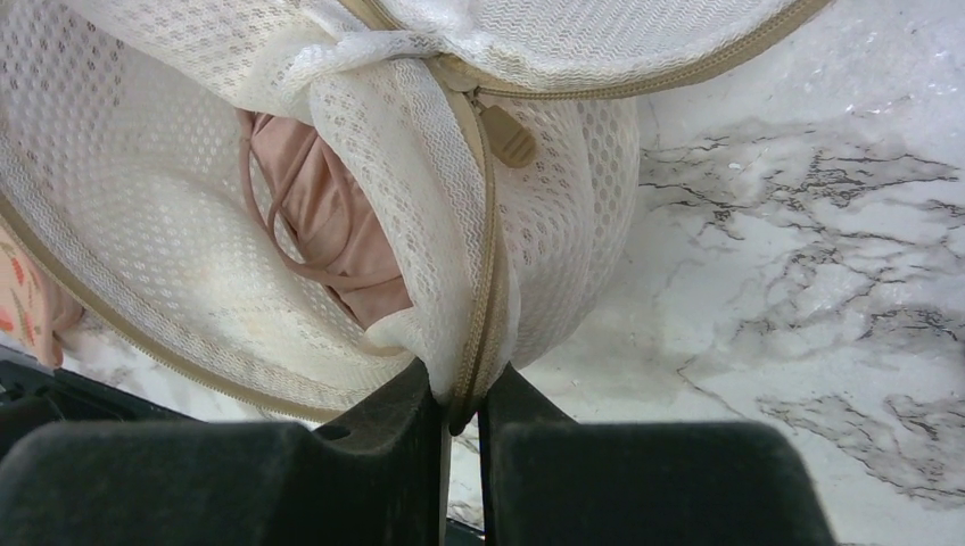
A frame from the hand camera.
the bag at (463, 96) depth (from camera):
12.5 cm
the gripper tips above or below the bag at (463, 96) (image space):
below
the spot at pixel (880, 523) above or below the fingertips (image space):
below
